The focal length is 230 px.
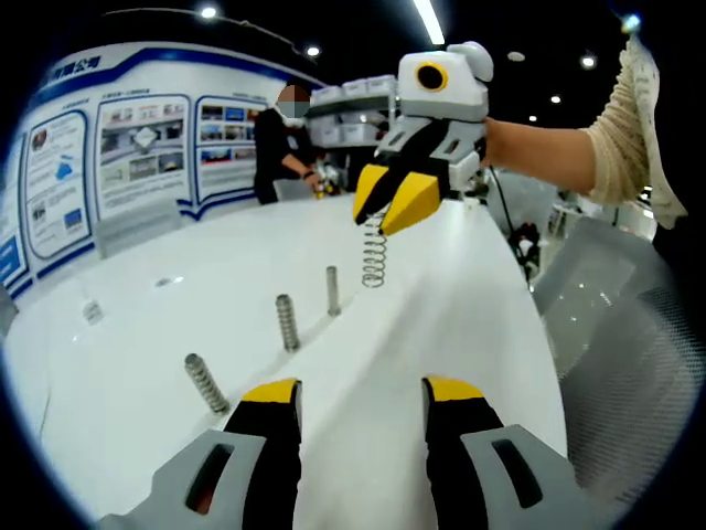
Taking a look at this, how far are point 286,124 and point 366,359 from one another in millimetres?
1619

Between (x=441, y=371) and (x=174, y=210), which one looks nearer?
(x=441, y=371)

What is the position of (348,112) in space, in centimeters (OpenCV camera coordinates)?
(-10.9, -197.6, 244.9)

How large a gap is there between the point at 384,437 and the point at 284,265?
34.0cm

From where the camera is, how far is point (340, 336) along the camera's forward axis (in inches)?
9.26

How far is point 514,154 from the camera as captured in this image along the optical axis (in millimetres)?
202

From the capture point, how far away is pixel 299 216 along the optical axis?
2.742ft

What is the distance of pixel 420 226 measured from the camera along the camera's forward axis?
68.9 centimetres

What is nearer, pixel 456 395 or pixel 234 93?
pixel 456 395

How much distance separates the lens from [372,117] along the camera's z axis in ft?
11.38

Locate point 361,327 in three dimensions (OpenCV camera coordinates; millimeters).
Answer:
(5, 61, 248)

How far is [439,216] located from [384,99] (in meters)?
1.92

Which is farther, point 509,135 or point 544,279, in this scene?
point 544,279

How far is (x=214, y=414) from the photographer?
5.25 inches

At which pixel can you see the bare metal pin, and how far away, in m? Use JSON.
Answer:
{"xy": [332, 289], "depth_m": 0.257}

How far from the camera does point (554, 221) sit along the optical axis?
130.37 inches

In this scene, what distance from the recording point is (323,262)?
0.42 m

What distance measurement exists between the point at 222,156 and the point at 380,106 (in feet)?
5.86
